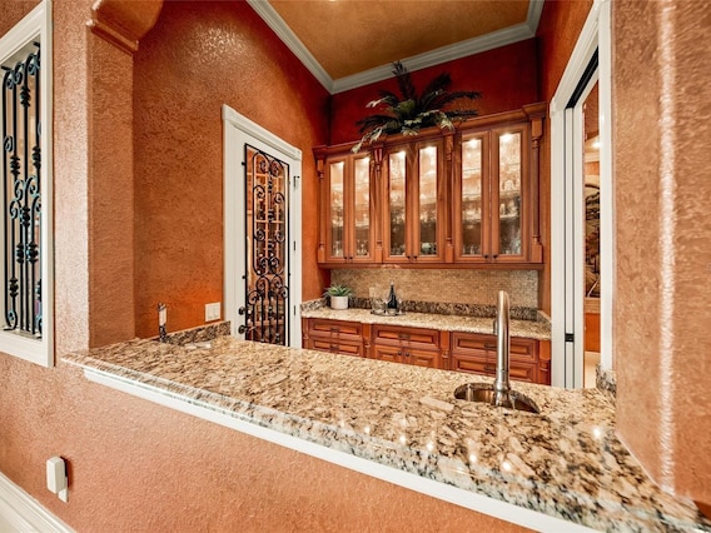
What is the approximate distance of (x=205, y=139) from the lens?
1.98 m

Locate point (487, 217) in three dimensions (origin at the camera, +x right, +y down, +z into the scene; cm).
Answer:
(116, -43, 270)

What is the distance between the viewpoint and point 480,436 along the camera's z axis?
0.60 m

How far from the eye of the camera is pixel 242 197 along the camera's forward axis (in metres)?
2.30

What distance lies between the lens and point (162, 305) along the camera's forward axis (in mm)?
1591

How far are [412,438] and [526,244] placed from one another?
2415 millimetres

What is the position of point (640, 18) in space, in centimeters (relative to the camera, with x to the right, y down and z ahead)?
(48, -42, 52)

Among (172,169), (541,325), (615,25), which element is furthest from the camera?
(541,325)

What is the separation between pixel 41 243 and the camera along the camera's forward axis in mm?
1417

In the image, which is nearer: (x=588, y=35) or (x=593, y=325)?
(x=588, y=35)

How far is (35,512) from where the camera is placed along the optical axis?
147cm

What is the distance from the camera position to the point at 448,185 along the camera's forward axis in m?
2.85

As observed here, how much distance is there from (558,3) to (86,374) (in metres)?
3.22

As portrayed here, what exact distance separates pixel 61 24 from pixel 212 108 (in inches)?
30.9

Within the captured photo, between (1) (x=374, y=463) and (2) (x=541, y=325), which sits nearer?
(1) (x=374, y=463)

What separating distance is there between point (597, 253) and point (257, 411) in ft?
6.24

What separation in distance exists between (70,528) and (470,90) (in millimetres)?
4197

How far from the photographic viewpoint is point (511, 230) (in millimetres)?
2643

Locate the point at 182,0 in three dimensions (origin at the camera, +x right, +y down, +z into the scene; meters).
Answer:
(-1.05, -1.61, 1.83)

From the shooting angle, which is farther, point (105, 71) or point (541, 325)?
point (541, 325)

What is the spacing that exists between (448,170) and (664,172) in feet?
8.29

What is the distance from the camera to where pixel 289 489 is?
78 centimetres

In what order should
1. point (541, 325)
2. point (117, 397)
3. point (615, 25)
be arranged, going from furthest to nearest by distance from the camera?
1. point (541, 325)
2. point (117, 397)
3. point (615, 25)
